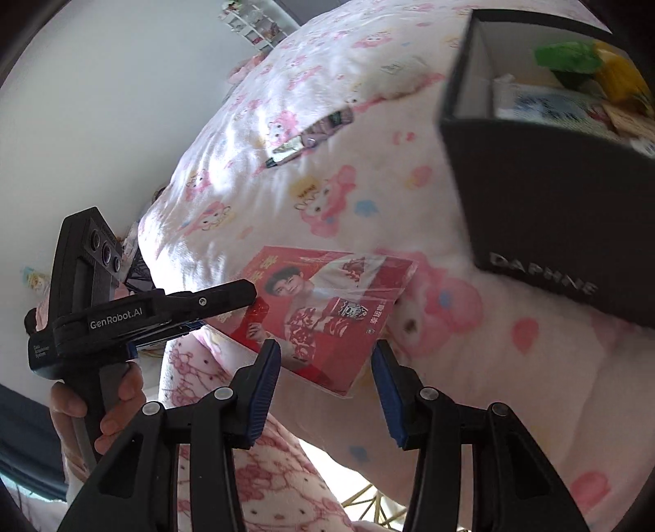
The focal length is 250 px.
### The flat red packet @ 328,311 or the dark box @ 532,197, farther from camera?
the flat red packet

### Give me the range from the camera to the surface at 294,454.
9.3 in, roughly.

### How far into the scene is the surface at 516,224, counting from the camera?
Around 3.3 in.

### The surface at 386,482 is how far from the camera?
I'd estimate 5.0 in.

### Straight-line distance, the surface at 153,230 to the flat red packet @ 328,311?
18.8 in

